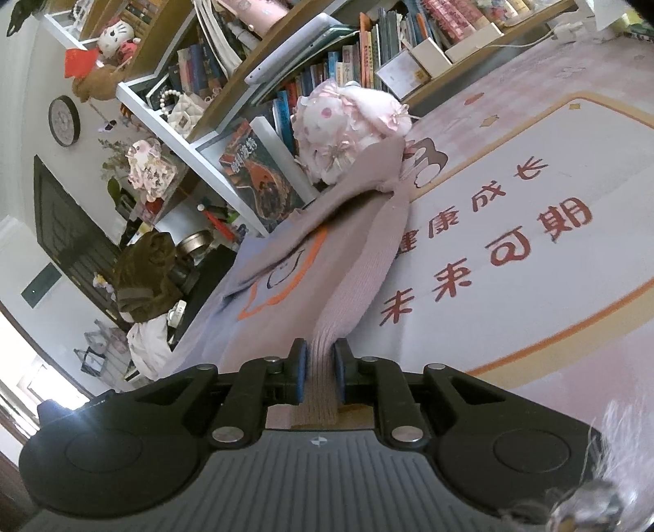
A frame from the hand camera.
From the viewpoint of this shot, is the pink sleeve at (359, 282) under 85 millimetres away? Yes or no?
Answer:
No.
Which is at a greater distance from the camera, pixel (561, 183) or pixel (511, 129)? Reply in plain English.
Answer:
That would be pixel (511, 129).
Check which of pixel (571, 259) and pixel (305, 26) is farther from the camera. Reply in plain English.
Answer:
My answer is pixel (305, 26).
Which object lies further away from the lens, pixel (319, 223) or pixel (427, 321)? Reply in plain English.
Answer:
The farther one is pixel (319, 223).
Camera-to-pixel (464, 330) range? Roughly is fine. Reply in plain English.
Answer:
Looks like 125 millimetres.
Estimate the true distance between pixel (561, 183) and the pink sleeve at (359, 282). Roughly is fine. Reply in plain English.
Answer:
Straight line: 137 millimetres.
Based on this photo, what's the distance between pixel (319, 223) and pixel (571, 259)? Roughly is fine. Reply in plain English.
Answer:
It's about 310 millimetres.
